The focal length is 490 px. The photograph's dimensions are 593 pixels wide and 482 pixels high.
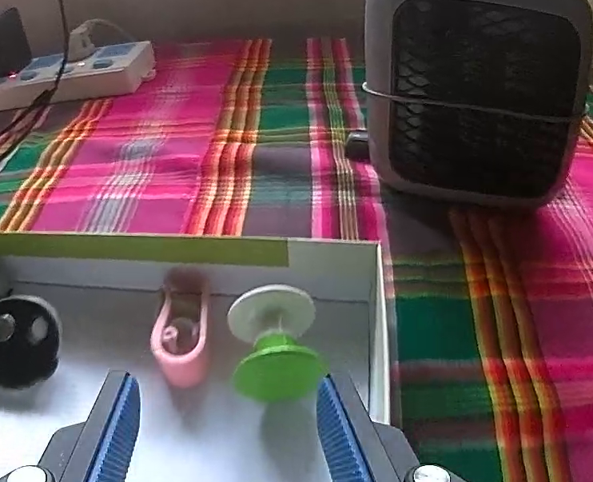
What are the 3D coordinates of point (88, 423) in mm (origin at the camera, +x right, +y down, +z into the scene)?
(-42, 37, 89)

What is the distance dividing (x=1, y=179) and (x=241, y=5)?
33.4 centimetres

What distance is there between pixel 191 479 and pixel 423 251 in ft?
0.502

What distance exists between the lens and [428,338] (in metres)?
0.203

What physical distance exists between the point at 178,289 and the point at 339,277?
0.068m

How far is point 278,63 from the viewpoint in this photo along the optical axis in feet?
1.425

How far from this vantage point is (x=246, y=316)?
0.594ft

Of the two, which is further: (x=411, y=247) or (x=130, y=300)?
(x=411, y=247)

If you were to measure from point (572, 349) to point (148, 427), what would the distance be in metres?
0.185

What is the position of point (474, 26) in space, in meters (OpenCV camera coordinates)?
(0.084, -0.097, 0.200)

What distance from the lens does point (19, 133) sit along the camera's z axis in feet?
1.191

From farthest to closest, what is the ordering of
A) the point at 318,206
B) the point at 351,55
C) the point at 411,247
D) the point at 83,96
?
the point at 351,55 > the point at 83,96 > the point at 318,206 > the point at 411,247

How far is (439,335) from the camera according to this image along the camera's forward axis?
0.205m

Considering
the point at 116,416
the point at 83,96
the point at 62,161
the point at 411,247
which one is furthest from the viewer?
the point at 83,96

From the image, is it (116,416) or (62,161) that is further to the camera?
(62,161)

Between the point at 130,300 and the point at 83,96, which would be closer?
the point at 130,300

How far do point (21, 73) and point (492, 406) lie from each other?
18.47 inches

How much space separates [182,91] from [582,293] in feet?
1.109

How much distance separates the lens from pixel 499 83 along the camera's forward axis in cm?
21.2

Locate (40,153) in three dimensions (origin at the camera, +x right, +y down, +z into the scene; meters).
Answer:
(-0.188, -0.067, 0.327)

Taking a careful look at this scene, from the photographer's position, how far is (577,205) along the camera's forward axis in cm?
27.1

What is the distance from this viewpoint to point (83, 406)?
0.177 metres

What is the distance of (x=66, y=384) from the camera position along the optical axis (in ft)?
0.605
